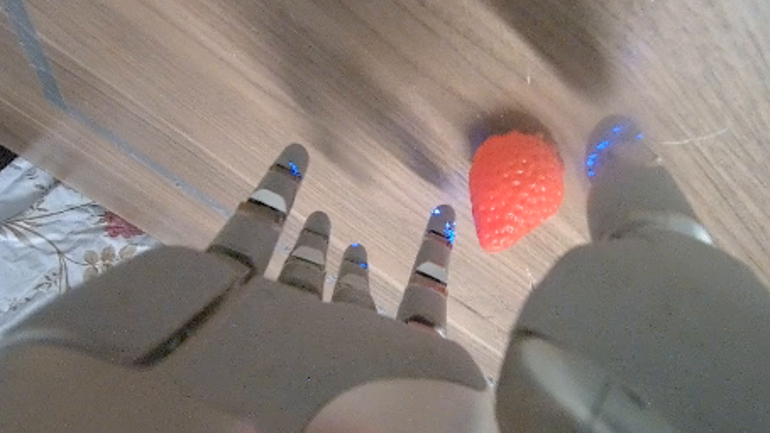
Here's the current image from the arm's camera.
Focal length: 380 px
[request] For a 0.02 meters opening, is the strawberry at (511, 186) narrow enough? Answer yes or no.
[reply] No
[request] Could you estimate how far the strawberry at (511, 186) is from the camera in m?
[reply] Estimated at 0.144 meters.
